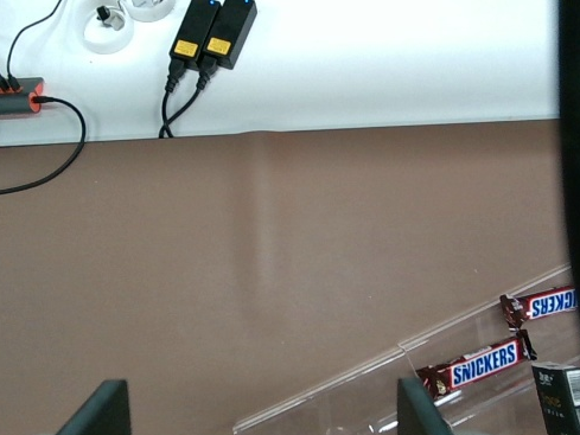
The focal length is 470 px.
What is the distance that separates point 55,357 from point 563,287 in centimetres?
61.7

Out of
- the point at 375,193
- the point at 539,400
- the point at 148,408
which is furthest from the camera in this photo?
the point at 375,193

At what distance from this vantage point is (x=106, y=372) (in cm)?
57.4

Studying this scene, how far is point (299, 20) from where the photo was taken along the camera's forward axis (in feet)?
2.30

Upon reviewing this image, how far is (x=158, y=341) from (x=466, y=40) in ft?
1.97

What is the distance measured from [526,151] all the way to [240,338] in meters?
0.47

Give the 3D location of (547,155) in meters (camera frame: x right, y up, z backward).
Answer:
(0.360, 0.086, -0.656)

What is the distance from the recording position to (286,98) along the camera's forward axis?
0.68 m

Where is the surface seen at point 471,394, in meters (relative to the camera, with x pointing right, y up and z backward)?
(0.209, -0.204, -0.539)

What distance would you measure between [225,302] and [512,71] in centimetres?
52.2

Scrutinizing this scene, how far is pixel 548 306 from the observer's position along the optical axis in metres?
0.55

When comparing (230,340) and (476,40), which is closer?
(230,340)

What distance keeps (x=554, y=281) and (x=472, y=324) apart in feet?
0.39

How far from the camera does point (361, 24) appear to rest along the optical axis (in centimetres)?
69.8

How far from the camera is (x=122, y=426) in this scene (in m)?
0.14

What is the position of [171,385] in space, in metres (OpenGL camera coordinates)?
(-0.142, -0.203, -0.568)

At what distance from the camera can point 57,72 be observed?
0.68m

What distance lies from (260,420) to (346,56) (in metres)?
0.51

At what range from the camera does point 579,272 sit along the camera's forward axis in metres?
0.58

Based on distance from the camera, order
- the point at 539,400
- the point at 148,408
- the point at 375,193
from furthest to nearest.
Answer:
the point at 375,193 → the point at 148,408 → the point at 539,400

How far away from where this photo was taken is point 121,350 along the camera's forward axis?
58.0 centimetres

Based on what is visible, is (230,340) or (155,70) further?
(155,70)
